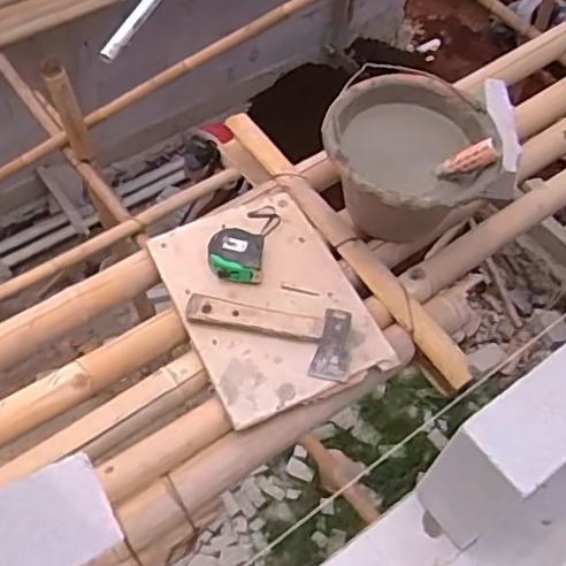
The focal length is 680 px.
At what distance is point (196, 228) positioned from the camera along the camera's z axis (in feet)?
3.394

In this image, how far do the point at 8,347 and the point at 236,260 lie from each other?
1.145 ft

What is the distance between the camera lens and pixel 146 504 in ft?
2.767

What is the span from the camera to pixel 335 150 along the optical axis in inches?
37.68

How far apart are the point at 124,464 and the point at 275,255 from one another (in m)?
0.363

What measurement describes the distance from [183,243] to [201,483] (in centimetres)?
35.8

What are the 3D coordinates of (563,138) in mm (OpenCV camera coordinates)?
(483, -250, 1187)

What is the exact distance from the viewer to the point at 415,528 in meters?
0.736

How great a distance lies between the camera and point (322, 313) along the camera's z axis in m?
0.954

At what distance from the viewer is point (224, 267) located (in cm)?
96.8

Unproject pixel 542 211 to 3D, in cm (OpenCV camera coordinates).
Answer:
(40.5, -11.3, 107.8)

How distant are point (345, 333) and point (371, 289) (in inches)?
3.89

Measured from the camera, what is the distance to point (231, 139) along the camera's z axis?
46.27 inches

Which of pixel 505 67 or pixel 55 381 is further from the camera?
pixel 505 67

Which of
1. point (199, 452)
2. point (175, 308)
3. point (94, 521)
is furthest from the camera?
point (175, 308)

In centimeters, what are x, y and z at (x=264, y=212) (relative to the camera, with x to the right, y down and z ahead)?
(-3.0, -11.0, 105.8)

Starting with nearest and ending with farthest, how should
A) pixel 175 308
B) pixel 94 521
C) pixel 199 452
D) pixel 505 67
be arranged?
pixel 94 521 < pixel 199 452 < pixel 175 308 < pixel 505 67

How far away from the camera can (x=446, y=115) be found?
1013 mm

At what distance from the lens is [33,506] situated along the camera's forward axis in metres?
0.485

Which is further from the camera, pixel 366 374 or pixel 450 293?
pixel 450 293

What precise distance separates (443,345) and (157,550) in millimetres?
463

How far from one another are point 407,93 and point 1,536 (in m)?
0.803

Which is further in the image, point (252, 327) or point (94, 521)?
point (252, 327)
